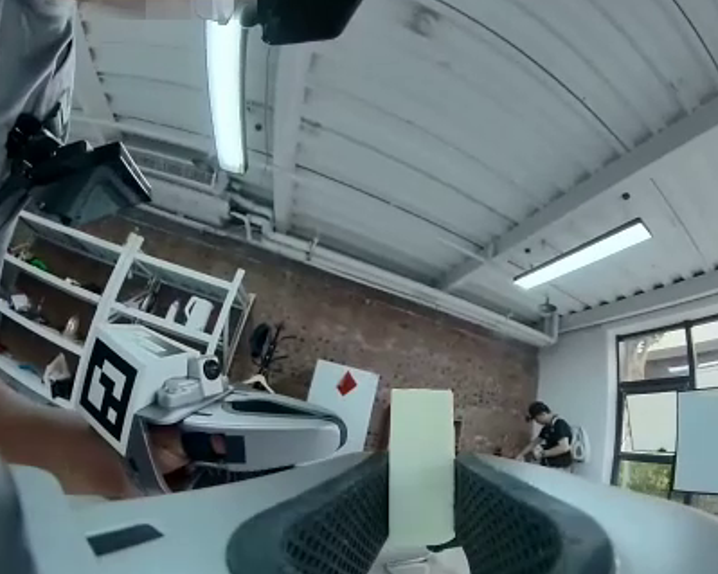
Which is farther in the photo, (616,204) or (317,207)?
(317,207)

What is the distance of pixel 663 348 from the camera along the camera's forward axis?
1.87m

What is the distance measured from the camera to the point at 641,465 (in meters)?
1.61

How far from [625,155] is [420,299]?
2.34m

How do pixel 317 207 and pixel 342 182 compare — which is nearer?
pixel 342 182

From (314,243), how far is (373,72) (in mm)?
1594

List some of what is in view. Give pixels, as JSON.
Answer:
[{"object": "upright pale slab", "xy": [420, 434]}]

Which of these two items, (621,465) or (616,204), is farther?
(621,465)

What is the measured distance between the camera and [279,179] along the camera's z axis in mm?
2230

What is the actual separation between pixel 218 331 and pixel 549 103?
2.63 meters

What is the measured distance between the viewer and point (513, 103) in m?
1.26

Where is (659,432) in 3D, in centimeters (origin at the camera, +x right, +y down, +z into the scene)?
(326.8, 156.0, 158.1)

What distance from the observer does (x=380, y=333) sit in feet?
9.90

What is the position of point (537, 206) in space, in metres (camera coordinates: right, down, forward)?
(1.346, -0.676, 1.804)

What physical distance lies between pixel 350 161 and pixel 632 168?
6.365 feet

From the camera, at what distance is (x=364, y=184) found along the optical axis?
228.2cm

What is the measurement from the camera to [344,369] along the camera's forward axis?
2.17 m

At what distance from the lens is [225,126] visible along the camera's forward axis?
61.23 inches
